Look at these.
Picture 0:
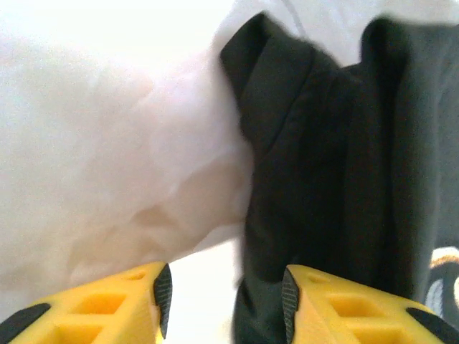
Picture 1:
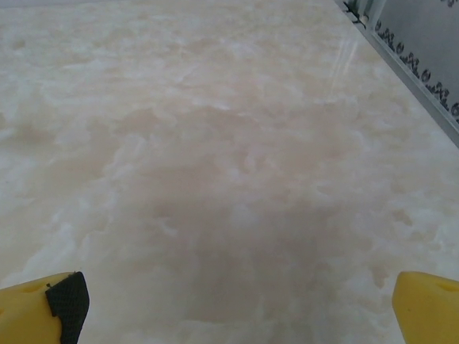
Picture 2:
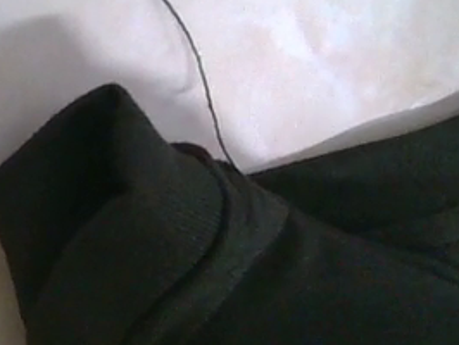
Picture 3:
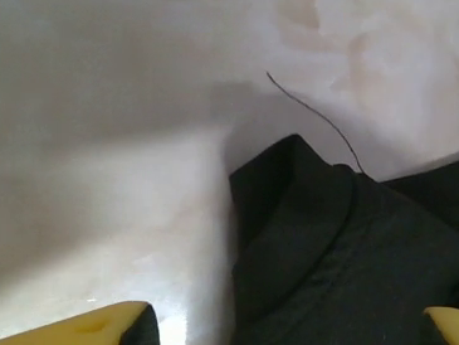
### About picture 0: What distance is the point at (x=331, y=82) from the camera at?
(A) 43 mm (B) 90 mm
B

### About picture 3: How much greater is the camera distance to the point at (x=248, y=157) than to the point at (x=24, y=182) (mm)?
24 mm

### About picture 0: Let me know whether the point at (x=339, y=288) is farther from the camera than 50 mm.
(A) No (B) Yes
B

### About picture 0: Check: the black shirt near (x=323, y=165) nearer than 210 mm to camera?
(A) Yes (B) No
A

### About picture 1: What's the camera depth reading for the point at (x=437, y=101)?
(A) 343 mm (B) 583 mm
A

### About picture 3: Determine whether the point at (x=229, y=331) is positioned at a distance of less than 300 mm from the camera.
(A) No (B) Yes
B

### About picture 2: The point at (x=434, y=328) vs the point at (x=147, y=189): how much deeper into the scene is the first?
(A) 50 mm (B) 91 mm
A

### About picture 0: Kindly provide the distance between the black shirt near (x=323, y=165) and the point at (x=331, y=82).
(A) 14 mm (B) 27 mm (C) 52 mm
B

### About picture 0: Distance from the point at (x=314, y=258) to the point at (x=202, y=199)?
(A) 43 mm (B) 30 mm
A

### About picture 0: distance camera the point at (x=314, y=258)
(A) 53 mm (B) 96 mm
B

